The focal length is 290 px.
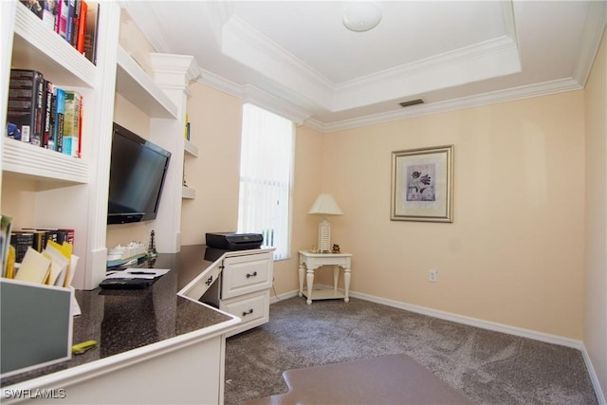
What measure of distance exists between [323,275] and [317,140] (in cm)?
184

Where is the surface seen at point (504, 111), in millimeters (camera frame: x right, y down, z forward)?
(1936, -879, 2832)

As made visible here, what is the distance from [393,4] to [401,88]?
1.06 meters

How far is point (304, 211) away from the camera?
3832 mm

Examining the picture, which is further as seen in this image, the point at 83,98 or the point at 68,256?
the point at 83,98

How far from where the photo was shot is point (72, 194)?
1.18 metres

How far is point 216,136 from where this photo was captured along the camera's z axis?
281cm

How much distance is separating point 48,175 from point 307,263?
2.73 metres

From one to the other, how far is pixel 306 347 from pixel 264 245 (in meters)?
1.29

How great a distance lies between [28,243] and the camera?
3.24 ft

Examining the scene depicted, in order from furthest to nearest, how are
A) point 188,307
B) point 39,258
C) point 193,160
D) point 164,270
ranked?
point 193,160 > point 164,270 > point 188,307 > point 39,258

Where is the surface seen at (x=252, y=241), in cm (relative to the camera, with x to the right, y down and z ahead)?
(-43, 33, 246)

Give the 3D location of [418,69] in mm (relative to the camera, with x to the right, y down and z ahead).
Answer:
(1149, -1324, 2926)

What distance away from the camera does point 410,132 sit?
133 inches

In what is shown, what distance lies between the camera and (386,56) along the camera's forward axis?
2.78 meters

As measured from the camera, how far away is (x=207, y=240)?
2.50m

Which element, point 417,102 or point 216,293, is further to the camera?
point 417,102

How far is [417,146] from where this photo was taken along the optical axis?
3318 millimetres

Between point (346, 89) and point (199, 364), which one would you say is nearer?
point (199, 364)

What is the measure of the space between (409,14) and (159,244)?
2522mm

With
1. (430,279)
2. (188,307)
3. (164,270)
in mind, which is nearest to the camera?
(188,307)

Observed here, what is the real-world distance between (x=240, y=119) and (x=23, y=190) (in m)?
2.08

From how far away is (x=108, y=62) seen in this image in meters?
1.23
